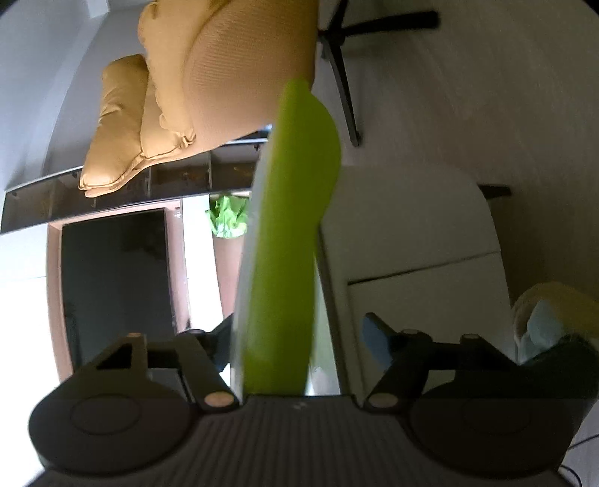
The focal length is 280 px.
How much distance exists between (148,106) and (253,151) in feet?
4.943

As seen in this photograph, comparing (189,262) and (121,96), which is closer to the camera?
(121,96)

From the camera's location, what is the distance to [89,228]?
169.6 cm

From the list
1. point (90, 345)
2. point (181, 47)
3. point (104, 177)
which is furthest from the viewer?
point (90, 345)

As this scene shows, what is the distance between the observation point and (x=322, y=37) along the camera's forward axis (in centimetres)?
77.1

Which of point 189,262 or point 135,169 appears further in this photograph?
point 189,262

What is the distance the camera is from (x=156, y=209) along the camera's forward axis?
1862 mm

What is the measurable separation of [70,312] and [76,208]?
85.6cm

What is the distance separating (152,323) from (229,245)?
820mm

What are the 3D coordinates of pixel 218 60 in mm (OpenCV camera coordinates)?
(-151, -348, 393)

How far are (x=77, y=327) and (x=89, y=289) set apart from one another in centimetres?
32.2

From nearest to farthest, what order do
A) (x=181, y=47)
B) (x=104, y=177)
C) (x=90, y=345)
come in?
(x=181, y=47), (x=104, y=177), (x=90, y=345)

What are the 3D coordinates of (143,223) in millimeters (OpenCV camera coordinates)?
(-1185, -242, 1824)

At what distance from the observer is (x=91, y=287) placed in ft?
5.392

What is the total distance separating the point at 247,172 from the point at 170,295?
1.166 meters

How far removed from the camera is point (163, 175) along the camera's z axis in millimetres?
2023

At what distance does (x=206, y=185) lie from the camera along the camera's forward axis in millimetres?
2021

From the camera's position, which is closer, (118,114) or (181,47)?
(181,47)

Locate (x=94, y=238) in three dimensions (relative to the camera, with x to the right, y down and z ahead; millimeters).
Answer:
(-1591, -137, 1701)

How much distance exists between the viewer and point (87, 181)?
72.3 cm

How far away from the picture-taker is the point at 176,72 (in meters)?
0.373

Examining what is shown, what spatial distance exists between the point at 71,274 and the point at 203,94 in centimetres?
200.4

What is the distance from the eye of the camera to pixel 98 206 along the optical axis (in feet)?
5.710
